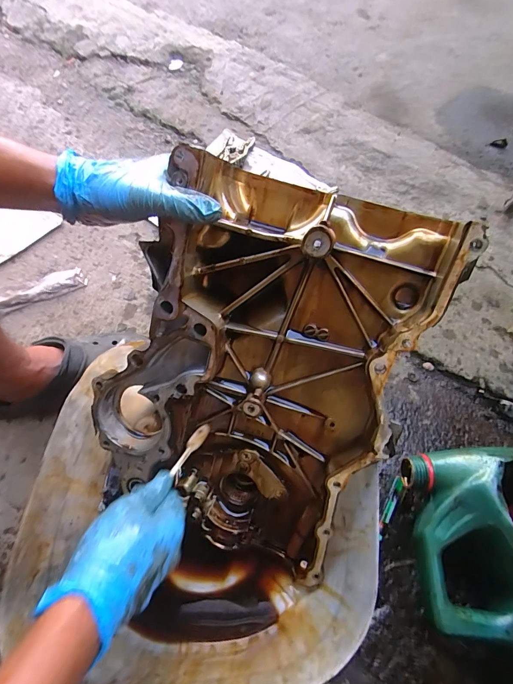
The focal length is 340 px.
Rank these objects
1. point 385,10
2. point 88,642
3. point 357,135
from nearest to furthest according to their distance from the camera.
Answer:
point 88,642
point 357,135
point 385,10

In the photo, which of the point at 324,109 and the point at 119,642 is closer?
the point at 119,642

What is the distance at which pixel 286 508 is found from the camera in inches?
15.17

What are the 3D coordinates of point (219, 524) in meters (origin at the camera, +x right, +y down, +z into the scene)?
(-0.039, 0.196, 0.374)

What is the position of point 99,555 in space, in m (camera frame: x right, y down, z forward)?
(-0.116, 0.158, 0.260)

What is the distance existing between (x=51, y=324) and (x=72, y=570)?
1.402 ft

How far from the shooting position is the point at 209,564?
41.1 cm

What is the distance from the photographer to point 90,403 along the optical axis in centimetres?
37.9

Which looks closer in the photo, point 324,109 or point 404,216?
point 404,216

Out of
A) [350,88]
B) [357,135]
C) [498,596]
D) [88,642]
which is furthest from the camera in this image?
[350,88]

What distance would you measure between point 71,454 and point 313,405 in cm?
25.4

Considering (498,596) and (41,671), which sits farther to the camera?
(498,596)

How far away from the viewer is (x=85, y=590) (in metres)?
0.238

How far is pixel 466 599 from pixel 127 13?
1.518 meters

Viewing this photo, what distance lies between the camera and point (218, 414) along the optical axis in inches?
14.45

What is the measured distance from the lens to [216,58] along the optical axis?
93.0 centimetres

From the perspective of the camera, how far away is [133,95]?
2.915ft

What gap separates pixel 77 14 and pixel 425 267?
4.359 feet

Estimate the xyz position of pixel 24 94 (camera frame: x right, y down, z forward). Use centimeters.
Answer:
(-60.8, -65.2, 91.1)

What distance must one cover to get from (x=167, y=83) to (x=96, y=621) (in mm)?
1129

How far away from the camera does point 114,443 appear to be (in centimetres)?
37.8

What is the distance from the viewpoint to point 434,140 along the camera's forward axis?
2.536 ft

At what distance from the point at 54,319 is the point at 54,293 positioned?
0.156ft
